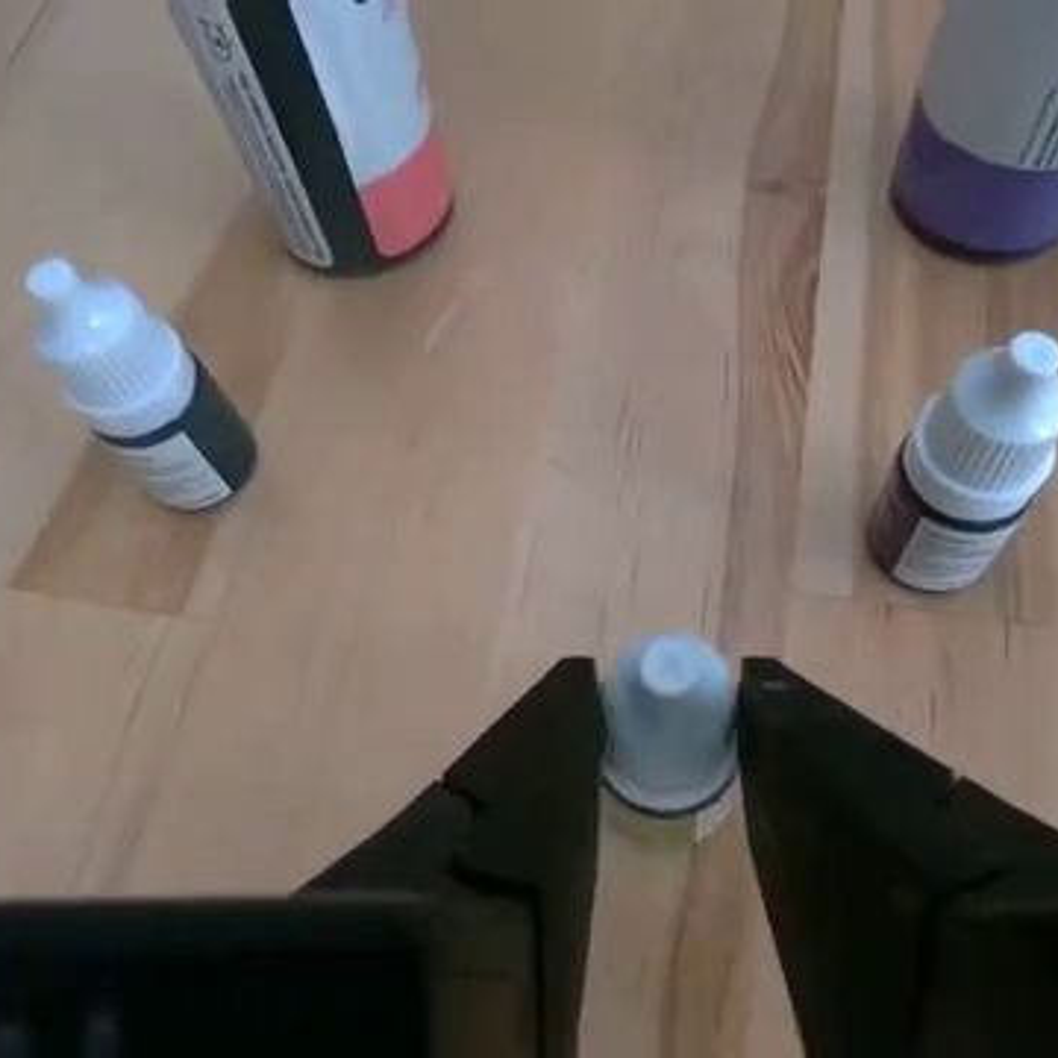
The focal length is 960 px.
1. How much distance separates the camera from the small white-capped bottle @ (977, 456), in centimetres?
12cm
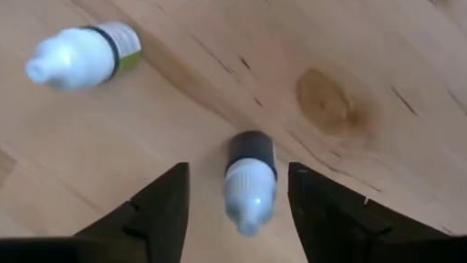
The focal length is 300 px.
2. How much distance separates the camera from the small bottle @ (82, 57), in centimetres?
8cm
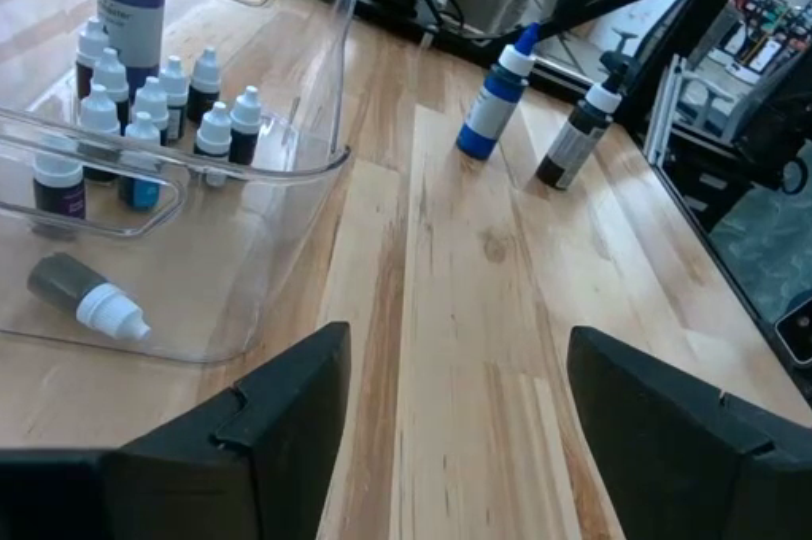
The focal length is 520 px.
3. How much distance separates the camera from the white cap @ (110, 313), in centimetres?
19cm
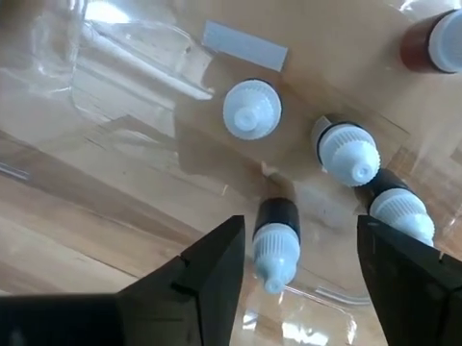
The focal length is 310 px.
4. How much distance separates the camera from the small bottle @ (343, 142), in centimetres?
9cm
